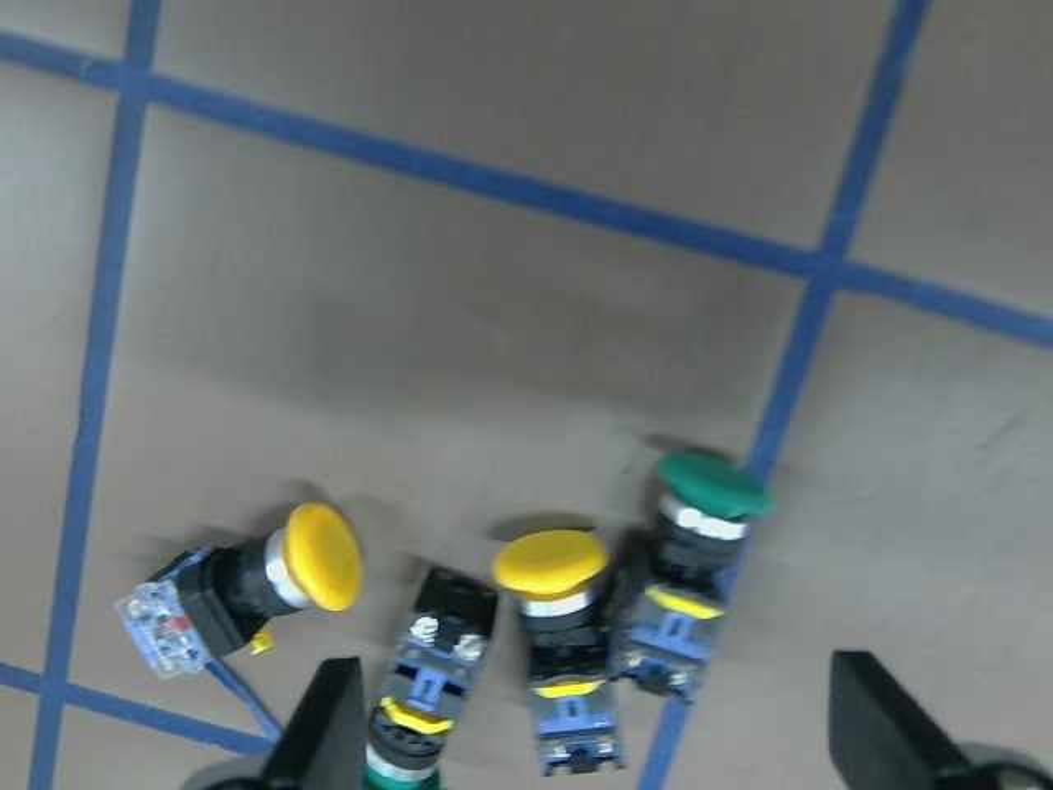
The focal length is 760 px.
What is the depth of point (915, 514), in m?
0.271
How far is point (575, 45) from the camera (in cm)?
24.6
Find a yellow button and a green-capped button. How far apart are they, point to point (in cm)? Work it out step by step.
Yellow button: pixel (323, 558), depth ≈ 25.8 cm
Green-capped button: pixel (726, 492), depth ≈ 24.0 cm
Difference across the image ≈ 13.4 cm
Depth difference = 25.8 - 24.0 = 1.8 cm
Straight-line distance = √(difference across the image² + depth difference²) = √(13.4² + 1.8²) = 13.5 cm
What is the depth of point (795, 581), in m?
0.279
